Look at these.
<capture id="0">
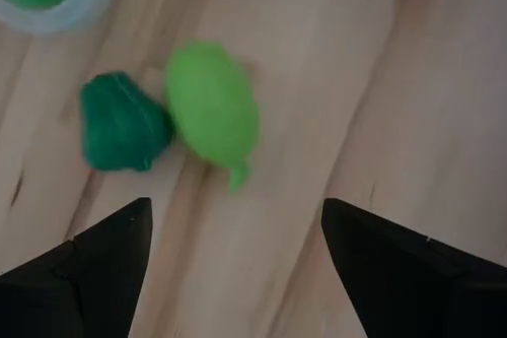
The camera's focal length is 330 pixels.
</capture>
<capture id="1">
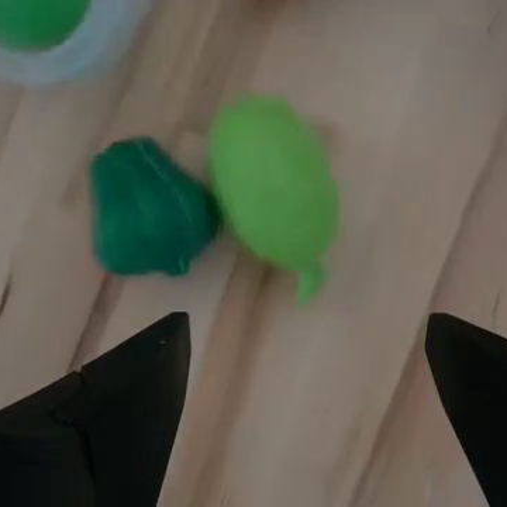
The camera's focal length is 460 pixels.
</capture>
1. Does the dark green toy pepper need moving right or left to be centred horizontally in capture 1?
right
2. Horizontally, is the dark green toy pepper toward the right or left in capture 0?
left
